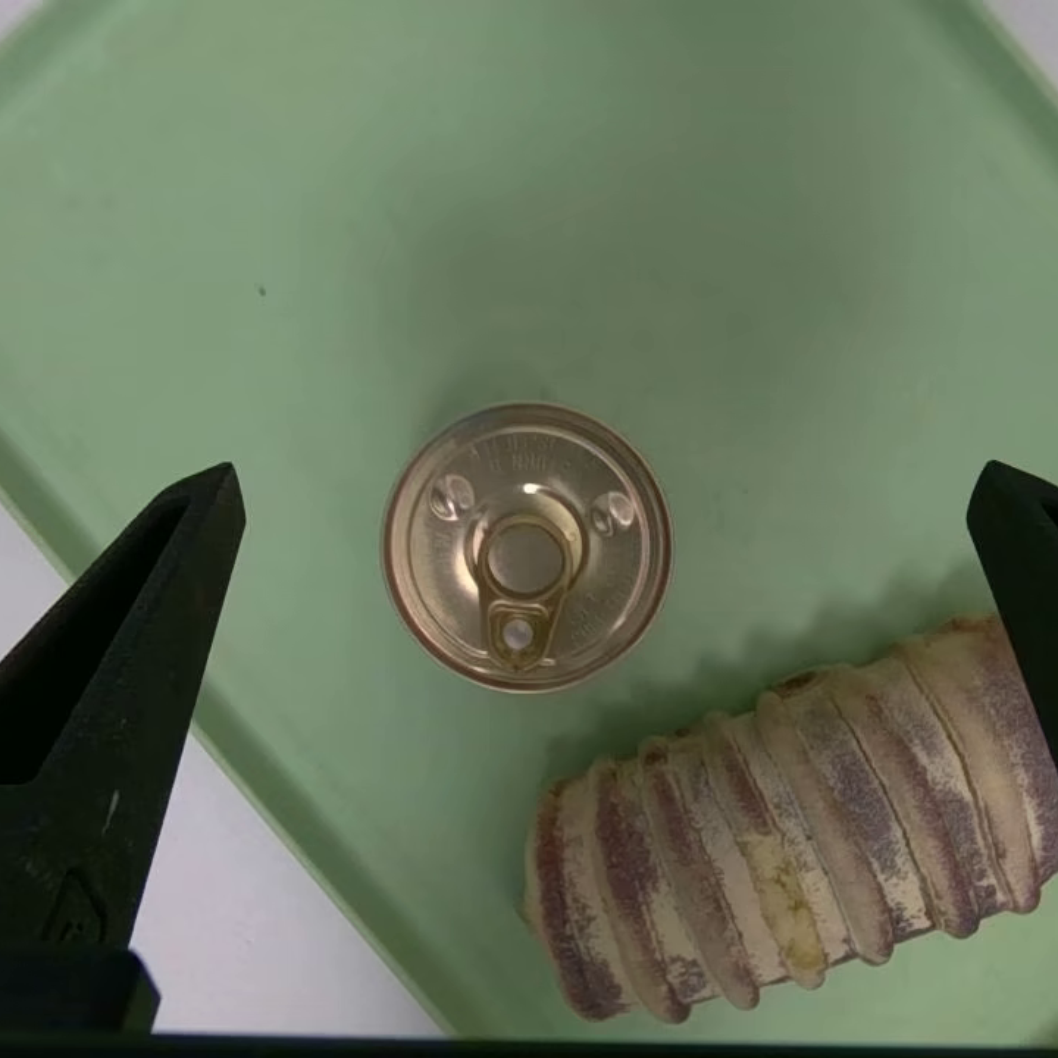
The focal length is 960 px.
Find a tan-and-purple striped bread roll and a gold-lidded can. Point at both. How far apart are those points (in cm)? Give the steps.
Tan-and-purple striped bread roll: at (842, 820), depth ≈ 21.0 cm
Gold-lidded can: at (529, 512), depth ≈ 21.9 cm
Difference in the image plane ≈ 9.7 cm
Depth difference = 21.9 − 21.0 = 0.9 cm
Total distance = √(difference in the image plane² + depth difference²) = √(9.7² + 0.9²) = 9.7 cm
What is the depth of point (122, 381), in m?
0.26
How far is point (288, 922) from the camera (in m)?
0.26
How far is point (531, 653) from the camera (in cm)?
22.0
